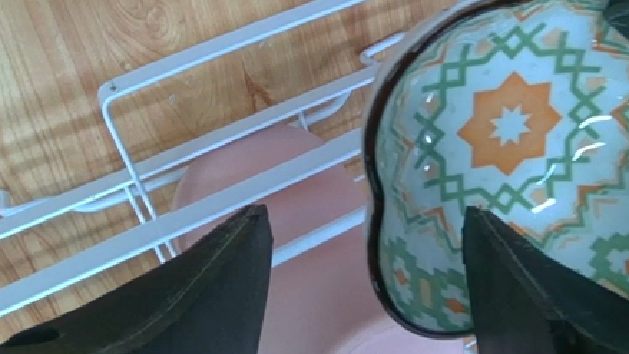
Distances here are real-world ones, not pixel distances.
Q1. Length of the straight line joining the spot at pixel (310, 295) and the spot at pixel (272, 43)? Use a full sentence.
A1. The estimated distance from the spot at pixel (272, 43) to the spot at pixel (310, 295) is 16.4 cm.

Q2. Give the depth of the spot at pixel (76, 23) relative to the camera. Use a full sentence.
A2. Along the camera's viewing axis, the spot at pixel (76, 23) is 28.4 cm out.

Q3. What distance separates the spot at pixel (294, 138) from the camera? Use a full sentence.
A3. From where the picture was taken, the spot at pixel (294, 138) is about 28.6 cm away.

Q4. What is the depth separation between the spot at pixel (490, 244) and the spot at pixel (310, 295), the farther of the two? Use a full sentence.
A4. The offset in depth of the spot at pixel (310, 295) relative to the spot at pixel (490, 244) is 8.5 cm.

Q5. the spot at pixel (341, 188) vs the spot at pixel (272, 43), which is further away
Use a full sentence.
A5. Of the spot at pixel (341, 188) and the spot at pixel (272, 43), the camera is farther from the spot at pixel (272, 43).

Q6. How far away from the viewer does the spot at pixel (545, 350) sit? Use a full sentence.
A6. In camera coordinates, the spot at pixel (545, 350) has a depth of 7.9 cm.

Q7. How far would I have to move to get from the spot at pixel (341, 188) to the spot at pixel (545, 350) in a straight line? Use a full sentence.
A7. Going straight from the spot at pixel (341, 188) to the spot at pixel (545, 350) covers 16.3 cm.

